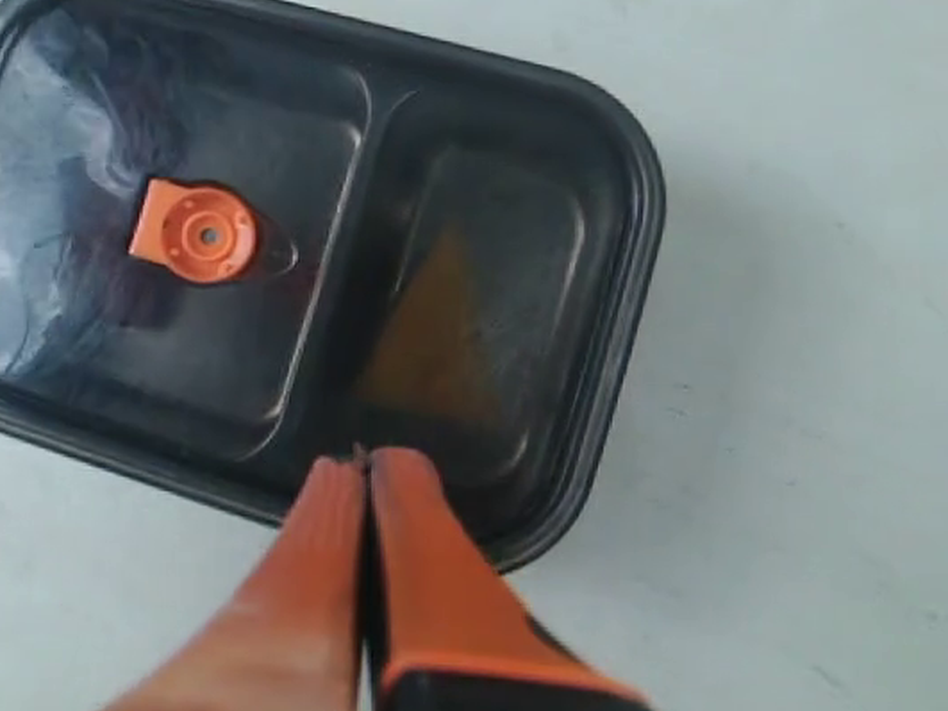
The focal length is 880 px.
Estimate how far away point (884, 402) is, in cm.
29.7
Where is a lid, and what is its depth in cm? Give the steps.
Pixel: (236, 238)
Edges: (218, 504), (339, 21)
Size in the image = √((339 - 218)² + (504 - 21)²) = 498 px
Real size ≈ 14.9 cm
Distance = focal length × real size / size in the image = 880 × 14.9 / 498 = 26.3 cm
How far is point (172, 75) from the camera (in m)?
0.273
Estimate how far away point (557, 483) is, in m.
0.247
